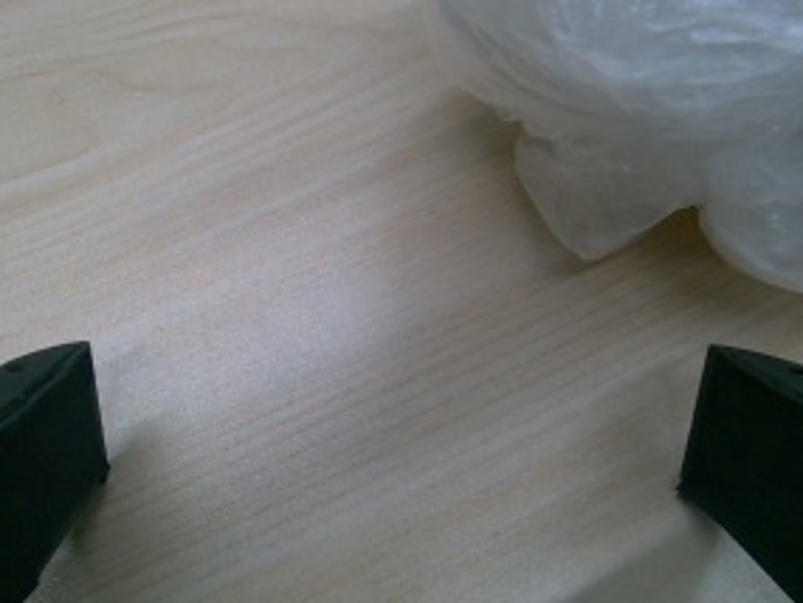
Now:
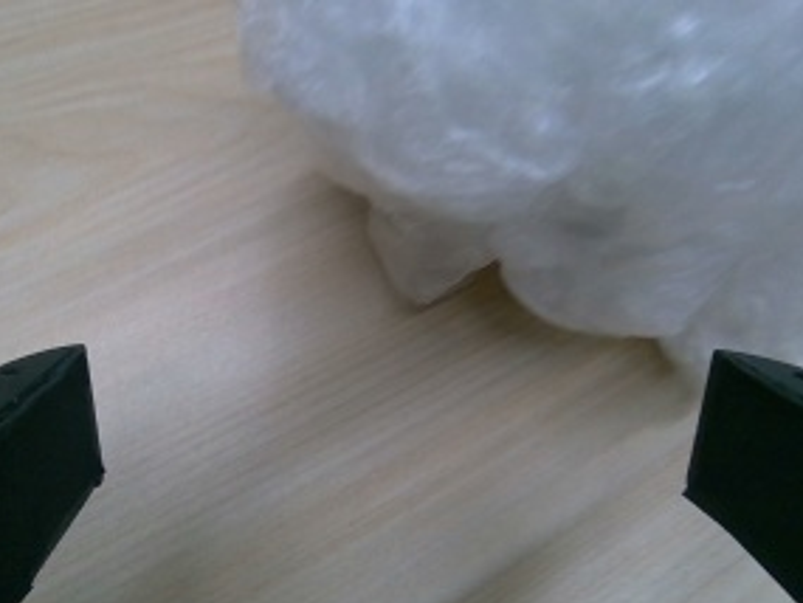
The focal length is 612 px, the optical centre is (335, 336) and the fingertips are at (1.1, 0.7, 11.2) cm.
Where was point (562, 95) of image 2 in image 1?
out of view
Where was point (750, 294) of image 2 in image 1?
out of view
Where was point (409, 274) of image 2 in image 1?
[577, 221]
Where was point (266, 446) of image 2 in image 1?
[387, 432]
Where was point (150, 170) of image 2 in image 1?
[248, 105]
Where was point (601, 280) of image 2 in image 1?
out of view
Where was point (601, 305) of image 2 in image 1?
out of view
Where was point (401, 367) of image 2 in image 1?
[555, 340]
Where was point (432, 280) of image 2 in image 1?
[609, 227]
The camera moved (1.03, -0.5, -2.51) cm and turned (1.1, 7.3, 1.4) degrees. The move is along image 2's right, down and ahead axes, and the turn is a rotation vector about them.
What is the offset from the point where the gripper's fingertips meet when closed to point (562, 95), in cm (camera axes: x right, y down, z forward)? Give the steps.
Same point in image 1: out of view, so can't triangulate
Estimated depth ≈ 9.6 cm
Right of the camera = (x - centre x) · depth / focal length = (562 - 335) · 9.6 / 612 = 3.6 cm
Down from the camera = (y - centre y) · depth / focal length = (95 - 336) · 9.6 / 612 = -3.8 cm
Offset = (right, down, depth) - fingertips = (3.6, -3.8, 9.6) - (1.1, 0.7, 11.2) = (2.5, -4.5, -1.6) cm
Between the fingers? no
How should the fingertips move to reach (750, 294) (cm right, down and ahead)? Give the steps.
Same point in image 1: out of view, so can't triangulate
Estimated depth ≈ 12.3 cm
Right of the camera = (x - centre x) · depth / focal length = (750 - 335) · 12.3 / 612 = 8.3 cm
Down from the camera = (y - centre y) · depth / focal length = (294 - 336) · 12.3 / 612 = -0.8 cm
Offset = (right, down, depth) - fingertips = (8.3, -0.8, 12.3) - (1.1, 0.7, 11.2) = (7.2, -1.5, 1.1) cm
Between the fingers? no
